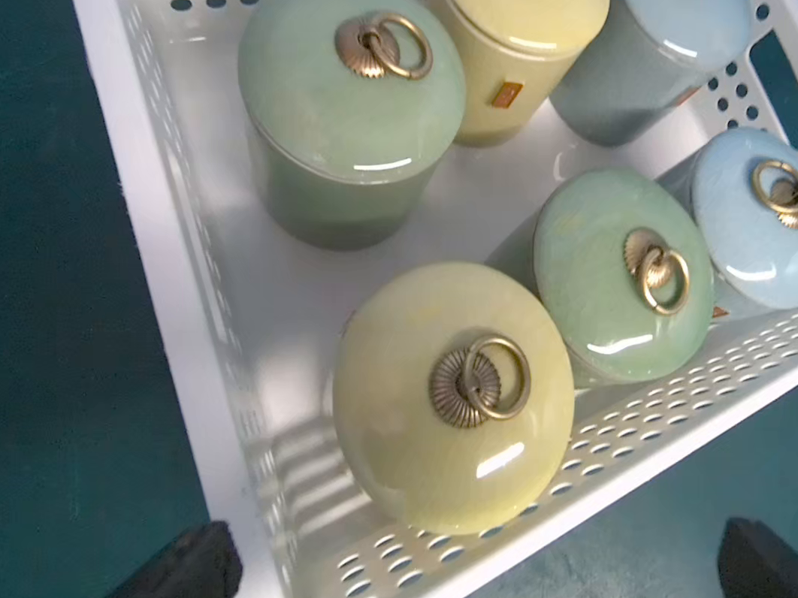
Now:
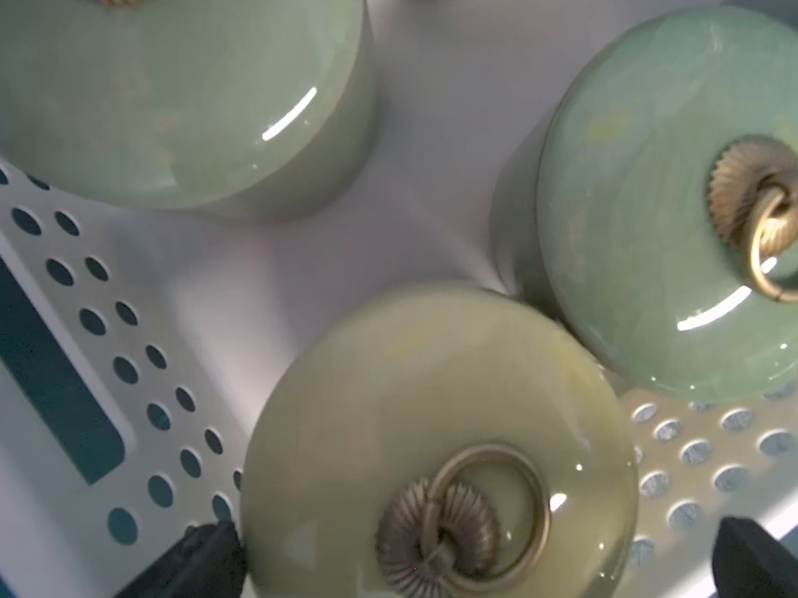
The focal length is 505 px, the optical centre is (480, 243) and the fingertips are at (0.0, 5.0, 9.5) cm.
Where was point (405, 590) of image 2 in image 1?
[446, 411]
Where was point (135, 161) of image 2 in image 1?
[341, 146]
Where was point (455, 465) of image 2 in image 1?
[481, 345]
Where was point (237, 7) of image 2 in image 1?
[413, 96]
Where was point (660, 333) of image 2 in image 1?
[594, 316]
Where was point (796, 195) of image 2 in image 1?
[665, 255]
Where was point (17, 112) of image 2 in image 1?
[292, 106]
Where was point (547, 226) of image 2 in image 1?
[539, 247]
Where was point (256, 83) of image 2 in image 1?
[405, 134]
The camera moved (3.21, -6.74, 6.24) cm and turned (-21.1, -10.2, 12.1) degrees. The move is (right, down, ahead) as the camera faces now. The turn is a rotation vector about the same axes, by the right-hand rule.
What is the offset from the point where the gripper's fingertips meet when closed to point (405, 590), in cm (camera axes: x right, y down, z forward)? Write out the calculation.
Match in image 1: (446, 411)
Lens distortion: small
With the camera's turn undone = (446, 411) rotated by (21.1, 10.2, -12.1) degrees = (551, 214)
Parallax in y = 214 - 590 = -376 px
Pixels from centre = 214 - 243 = -29 px
Depth = (focal length * move down - pixels from centre * move ahead) / parallax = (505 * (-6.74) - (-29) * 6.24) / (-376) = (-3403.7 - (-180.96)) / (-376) = -3222.74 / (-376) = 8.6 cm
Right of the camera: about -1.3 cm
Down from the camera: about 5.5 cm
Offset = (right, down, depth) - fingertips = (-1.3, 5.5, 8.6) - (0.0, 5.0, 9.5) = (-1.3, 0.5, -0.9) cm
If I closed now, would that point be between the fingertips? yes
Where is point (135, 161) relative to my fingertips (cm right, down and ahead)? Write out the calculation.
Match in image 1: (341, 146)
Lens distortion: small
With the camera's turn undone = (341, 146) rotated by (21.1, 10.2, -12.1) degrees = (382, -35)
Parallax in x = 382 - 135 = 247 px
Pixels from centre = 382 - 480 = -98 px
Depth = (focal length * move right - pixels from centre * move ahead) / parallax = (505 * 3.21 - (-98) * 6.24) / 247 = (1621.05 - (-611.52)) / 247 = 2232.57 / 247 = 9.0 cm
Right of the camera = (x - centre x) * depth / focal length = (135 - 480) * 9.0 / 505 = -6.1 cm
Down from the camera = (y - centre y) * depth / focal length = (161 - 243) * 9.0 / 505 = -1.5 cm
Offset = (right, down, depth) - fingertips = (-6.1, -1.5, 9.0) - (0.0, 5.0, 9.5) = (-6.1, -6.5, -0.5) cm
If I closed now, would that point be between the fingertips? no
